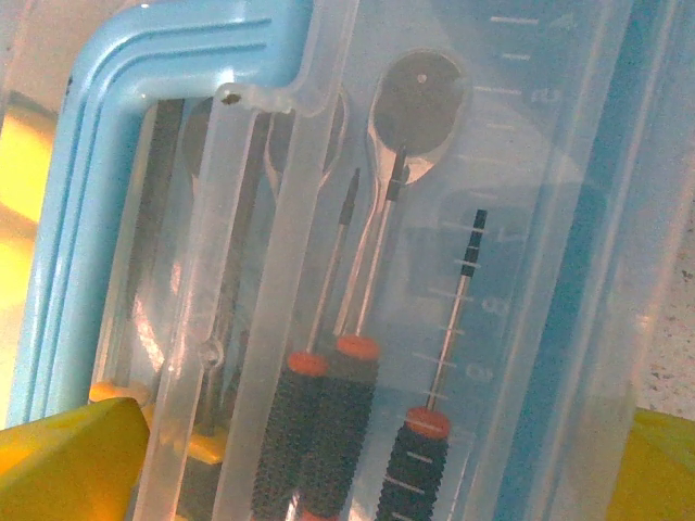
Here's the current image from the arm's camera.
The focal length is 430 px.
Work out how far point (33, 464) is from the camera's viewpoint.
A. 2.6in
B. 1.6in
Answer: A
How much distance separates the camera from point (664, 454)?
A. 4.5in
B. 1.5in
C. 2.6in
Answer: C
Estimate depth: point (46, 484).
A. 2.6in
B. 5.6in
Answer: A
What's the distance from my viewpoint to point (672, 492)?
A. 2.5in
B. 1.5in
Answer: A
